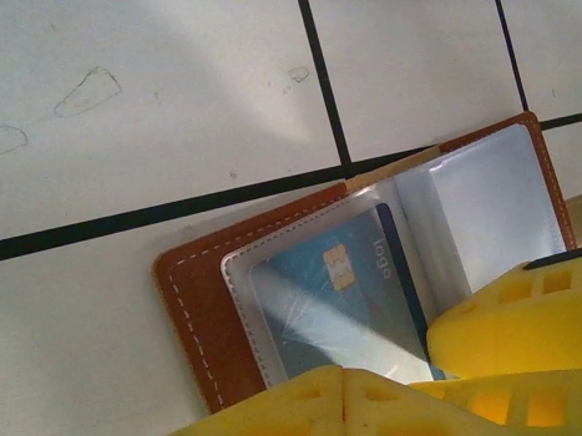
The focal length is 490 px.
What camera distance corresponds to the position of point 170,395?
0.368ft

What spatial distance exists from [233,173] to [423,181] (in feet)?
0.195

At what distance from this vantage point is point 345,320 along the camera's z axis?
0.425ft

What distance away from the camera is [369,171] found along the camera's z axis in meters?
0.149

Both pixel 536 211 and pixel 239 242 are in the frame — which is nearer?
pixel 239 242

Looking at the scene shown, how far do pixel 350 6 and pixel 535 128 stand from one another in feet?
0.311

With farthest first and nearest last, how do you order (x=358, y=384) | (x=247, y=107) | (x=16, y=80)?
(x=247, y=107) > (x=16, y=80) > (x=358, y=384)

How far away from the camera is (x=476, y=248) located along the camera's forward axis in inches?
6.11

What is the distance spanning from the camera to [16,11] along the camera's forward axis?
0.348ft

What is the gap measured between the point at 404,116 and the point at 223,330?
91mm

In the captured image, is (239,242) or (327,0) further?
(327,0)

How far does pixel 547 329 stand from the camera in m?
0.124

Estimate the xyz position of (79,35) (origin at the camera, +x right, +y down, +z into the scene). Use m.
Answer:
(-0.047, -0.040, 0.112)

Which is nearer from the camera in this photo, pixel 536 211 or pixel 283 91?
pixel 283 91

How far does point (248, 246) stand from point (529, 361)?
3.28 inches

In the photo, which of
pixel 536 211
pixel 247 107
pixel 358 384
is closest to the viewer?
pixel 358 384

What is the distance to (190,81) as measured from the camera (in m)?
0.124

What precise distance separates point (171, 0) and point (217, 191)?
49 mm

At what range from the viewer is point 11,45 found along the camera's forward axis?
10.5cm

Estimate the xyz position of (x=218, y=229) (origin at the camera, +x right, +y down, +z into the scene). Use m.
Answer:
(-0.017, 0.003, 0.123)

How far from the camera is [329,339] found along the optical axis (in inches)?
4.99

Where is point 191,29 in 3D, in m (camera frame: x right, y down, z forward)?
(-0.025, -0.047, 0.125)

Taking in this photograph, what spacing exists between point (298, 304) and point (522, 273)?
0.069 meters
